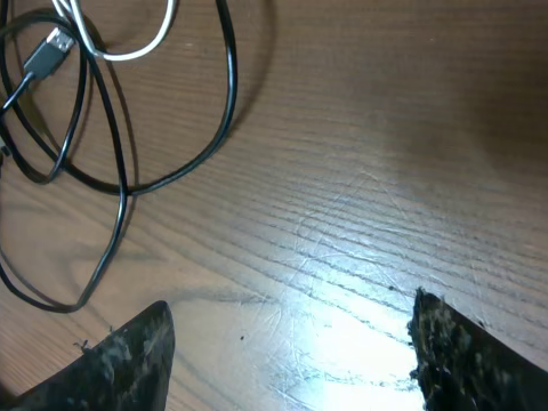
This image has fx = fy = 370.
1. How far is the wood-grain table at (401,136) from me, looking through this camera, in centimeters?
~15.6 centimeters
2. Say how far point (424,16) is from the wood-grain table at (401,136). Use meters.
~0.048 meters
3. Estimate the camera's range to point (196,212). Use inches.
~8.5 inches
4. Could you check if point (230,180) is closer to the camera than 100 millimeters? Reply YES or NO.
NO
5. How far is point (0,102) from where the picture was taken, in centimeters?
~29.9 centimeters
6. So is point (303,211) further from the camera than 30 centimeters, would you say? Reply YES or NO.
NO
